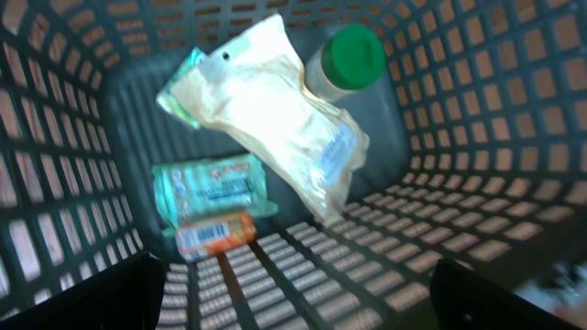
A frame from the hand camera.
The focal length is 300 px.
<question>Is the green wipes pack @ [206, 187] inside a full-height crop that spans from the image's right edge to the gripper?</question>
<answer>No</answer>
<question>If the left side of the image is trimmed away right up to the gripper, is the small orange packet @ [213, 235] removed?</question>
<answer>Yes</answer>
